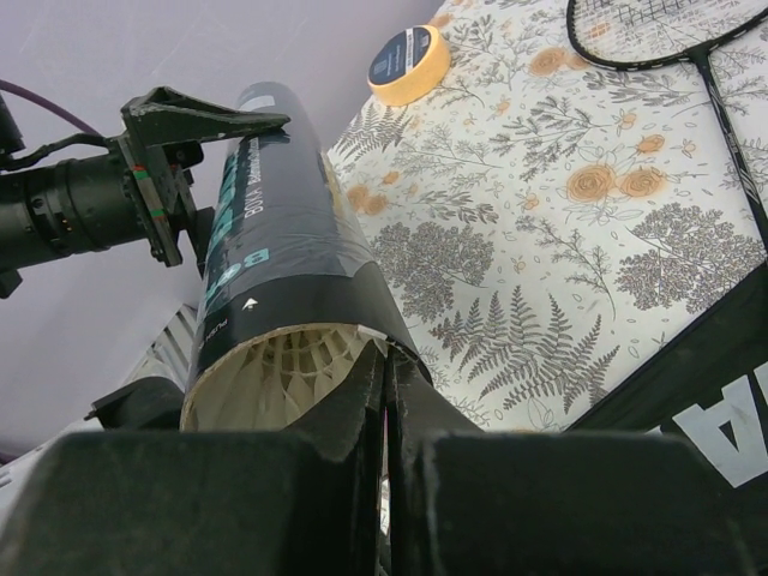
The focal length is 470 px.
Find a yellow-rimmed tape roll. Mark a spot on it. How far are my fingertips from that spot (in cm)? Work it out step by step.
Where the fingertips would meet: at (383, 354), depth ≈ 14.9 cm
Yellow-rimmed tape roll: at (412, 63), depth ≈ 57.6 cm
Forward = object depth - fingertip depth = 57.6 - 14.9 = 42.7 cm
Right of the fingertips ≈ 3.1 cm
Down from the fingertips ≈ -30.3 cm
Distance = √(forward² + right² + down²) = √(42.7² + 3.1² + (-30.3)²) = 52.4 cm
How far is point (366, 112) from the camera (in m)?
0.655
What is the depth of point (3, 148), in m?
0.260
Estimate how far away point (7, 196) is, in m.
0.267
